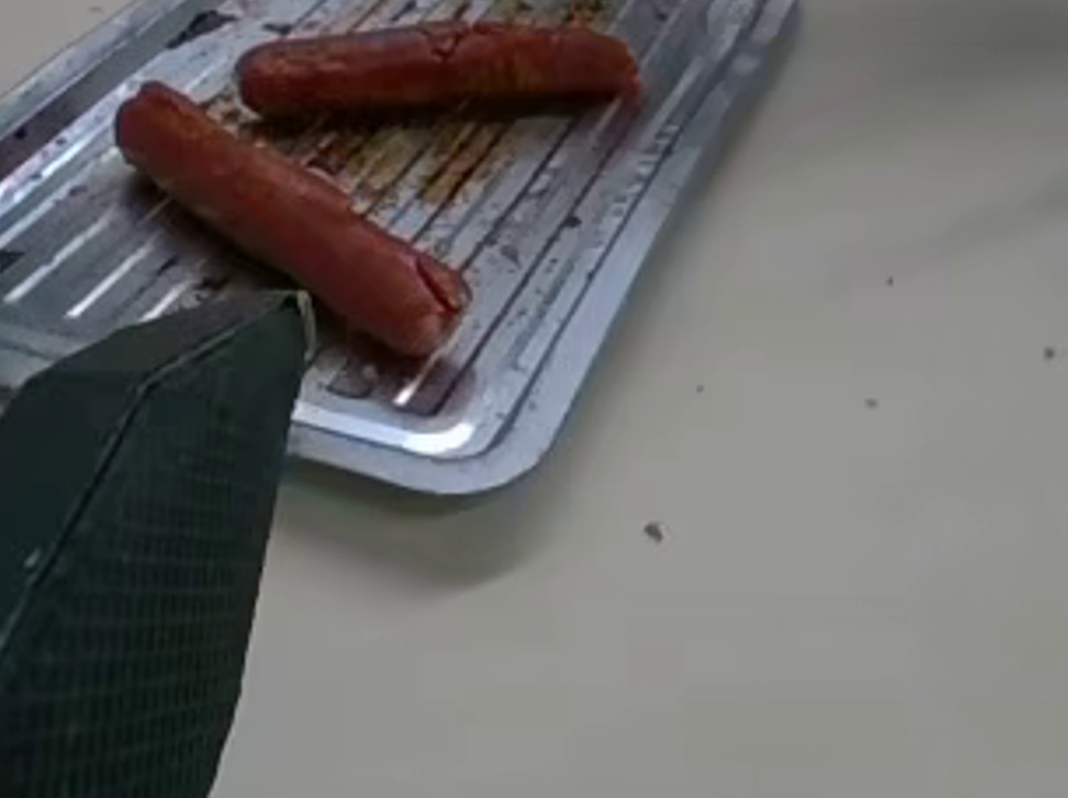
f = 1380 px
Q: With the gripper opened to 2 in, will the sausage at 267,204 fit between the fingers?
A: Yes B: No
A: A
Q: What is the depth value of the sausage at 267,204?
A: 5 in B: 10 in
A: B
